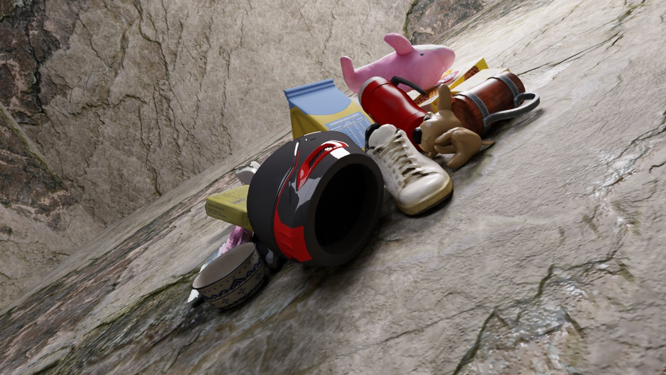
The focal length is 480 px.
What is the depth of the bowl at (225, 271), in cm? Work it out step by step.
Edges: (202, 298), (262, 258)
True size ~ 11.2 cm
Apparent size = sqrt((262 - 202)**2 + (298 - 258)**2) = 72 px
Distance = focal length * true size / apparent size = 480 * 11.2 / 72 = 74.7 cm
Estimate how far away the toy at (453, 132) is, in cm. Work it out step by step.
Edges: (442, 84), (492, 144)
True size ~ 12.5 cm
Apparent size = sqrt((492 - 442)**2 + (144 - 84)**2) = 78 px
Distance = focal length * true size / apparent size = 480 * 12.5 / 78 = 76.9 cm
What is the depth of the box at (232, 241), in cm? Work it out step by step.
Edges: (248, 230), (187, 302)
True size ~ 18.0 cm
Apparent size = sqrt((248 - 187)**2 + (302 - 230)**2) = 94 px
Distance = focal length * true size / apparent size = 480 * 18.0 / 94 = 91.9 cm
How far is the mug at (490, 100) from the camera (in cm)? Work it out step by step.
Edges: (458, 119), (524, 85)
True size ~ 12.3 cm
Apparent size = sqrt((524 - 458)**2 + (119 - 85)**2) = 74 px
Distance = focal length * true size / apparent size = 480 * 12.3 / 74 = 79.8 cm
